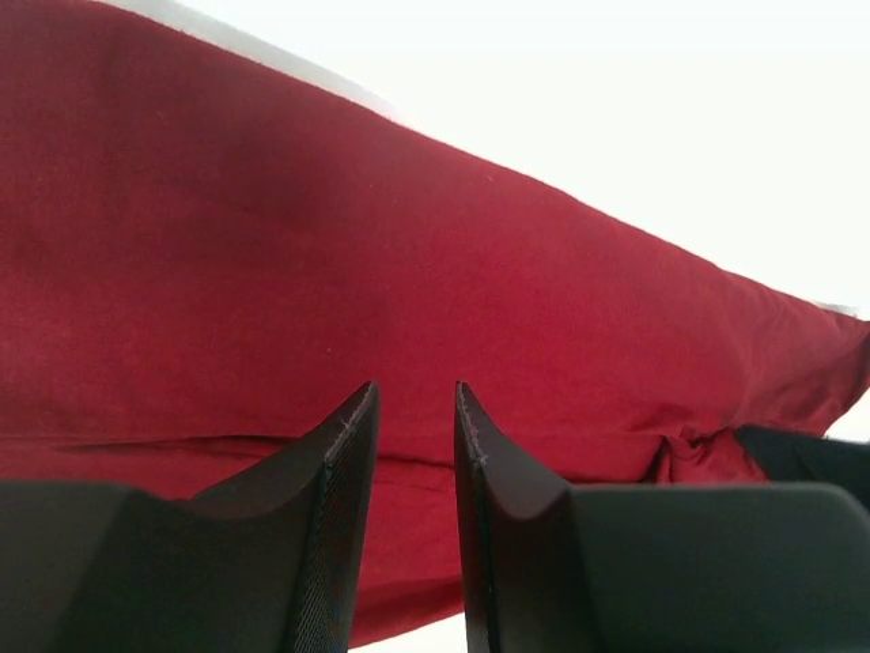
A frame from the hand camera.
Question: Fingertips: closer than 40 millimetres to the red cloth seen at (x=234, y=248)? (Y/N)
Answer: N

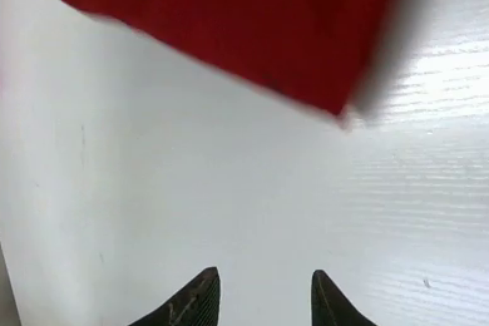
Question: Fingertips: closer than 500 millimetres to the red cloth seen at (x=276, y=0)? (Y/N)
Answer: Y

